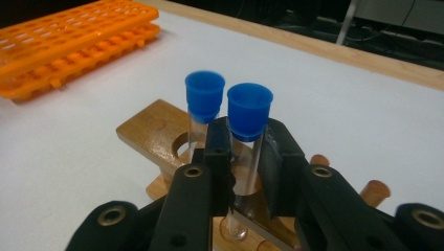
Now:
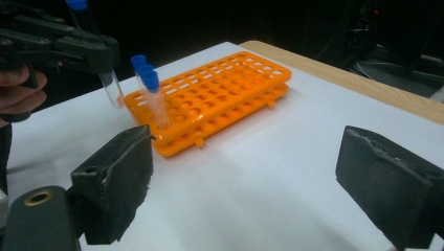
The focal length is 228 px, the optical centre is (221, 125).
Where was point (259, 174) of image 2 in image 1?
[118, 102]
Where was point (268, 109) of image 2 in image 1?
[141, 50]
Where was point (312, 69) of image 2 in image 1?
[196, 17]
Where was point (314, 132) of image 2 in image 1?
[180, 63]
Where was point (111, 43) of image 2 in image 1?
moved
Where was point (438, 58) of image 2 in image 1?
[333, 19]
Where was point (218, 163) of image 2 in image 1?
[77, 100]
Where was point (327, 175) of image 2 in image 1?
[182, 94]
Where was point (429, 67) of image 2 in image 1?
[328, 28]
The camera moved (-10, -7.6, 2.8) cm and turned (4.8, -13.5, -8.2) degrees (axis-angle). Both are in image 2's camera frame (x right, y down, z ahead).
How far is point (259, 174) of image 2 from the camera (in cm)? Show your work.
Match in image 1: (118, 102)
Lens distortion: small
Without the rotation = (118, 102) rotated by (-4.8, 13.5, 8.2) degrees = (180, 112)
Parallax in x = 180 - 259 = -79 px
Pixels from centre = 180 - 221 = -41 px
Depth = (focal length × move right - pixels from centre × move ahead) / parallax = (228 × (-10) - (-41) × 2.8) / (-79) = (-2280 - (-114.8)) / (-79) = -2165.2 / (-79) = 27.4 cm
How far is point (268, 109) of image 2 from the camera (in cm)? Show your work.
Match in image 1: (141, 50)
Lens distortion: small
Without the rotation = (141, 50) rotated by (-4.8, 13.5, 8.2) degrees = (208, 67)
Parallax in x = 208 - 268 = -60 px
Pixels from centre = 208 - 221 = -13 px
Depth = (focal length × move right - pixels from centre × move ahead) / parallax = (228 × (-10) - (-13) × 2.8) / (-60) = (-2280 - (-36.4)) / (-60) = -2243.6 / (-60) = 37.4 cm
